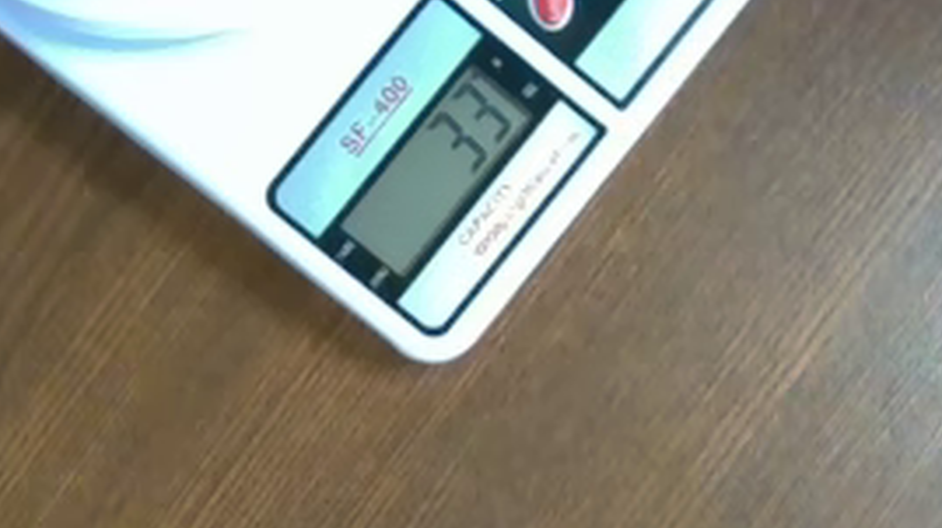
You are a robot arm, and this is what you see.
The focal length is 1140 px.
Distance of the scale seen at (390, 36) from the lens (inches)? 10.9
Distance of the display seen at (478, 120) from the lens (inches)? 11.0
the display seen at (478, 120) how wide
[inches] 0.8
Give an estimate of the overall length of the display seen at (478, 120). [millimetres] 51
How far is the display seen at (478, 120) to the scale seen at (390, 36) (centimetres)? 3.0
